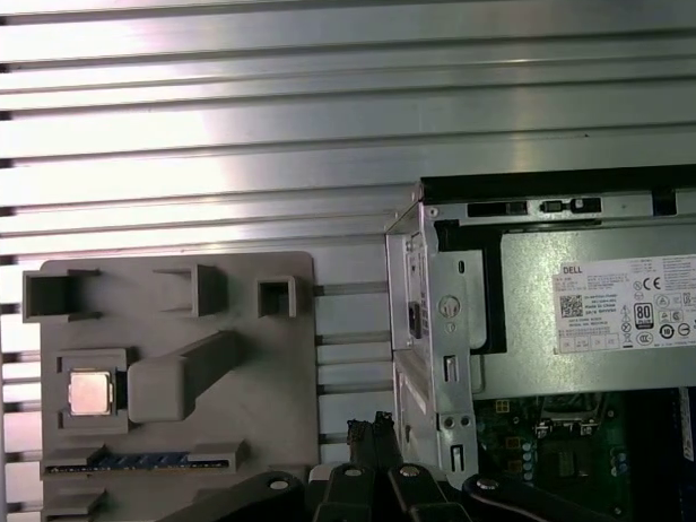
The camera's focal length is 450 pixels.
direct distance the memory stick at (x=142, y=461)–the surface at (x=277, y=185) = 23.9 cm
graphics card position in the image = no graphics card in this image
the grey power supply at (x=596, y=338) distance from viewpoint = 20.7 cm
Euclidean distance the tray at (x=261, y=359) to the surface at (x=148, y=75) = 25.5 cm
